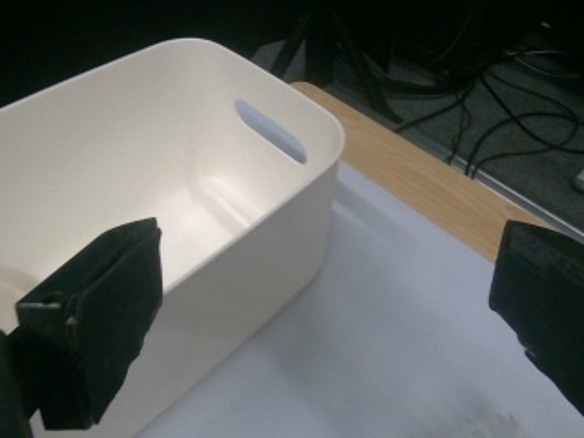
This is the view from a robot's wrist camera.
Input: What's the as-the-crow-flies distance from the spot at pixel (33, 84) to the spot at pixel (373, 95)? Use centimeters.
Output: Approximately 107.3 centimeters
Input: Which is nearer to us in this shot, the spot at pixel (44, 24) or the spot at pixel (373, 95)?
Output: The spot at pixel (44, 24)
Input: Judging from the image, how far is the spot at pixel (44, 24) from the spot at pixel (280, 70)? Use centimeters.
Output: Approximately 75.4 centimeters
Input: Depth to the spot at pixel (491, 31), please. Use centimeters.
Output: Approximately 150.0 centimeters
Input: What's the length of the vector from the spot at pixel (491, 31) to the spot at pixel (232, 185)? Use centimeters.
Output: Approximately 153.1 centimeters
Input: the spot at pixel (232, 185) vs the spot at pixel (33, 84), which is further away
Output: The spot at pixel (33, 84)
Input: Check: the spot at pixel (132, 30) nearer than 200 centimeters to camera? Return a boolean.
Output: True
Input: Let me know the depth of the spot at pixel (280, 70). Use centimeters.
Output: Approximately 146.3 centimeters
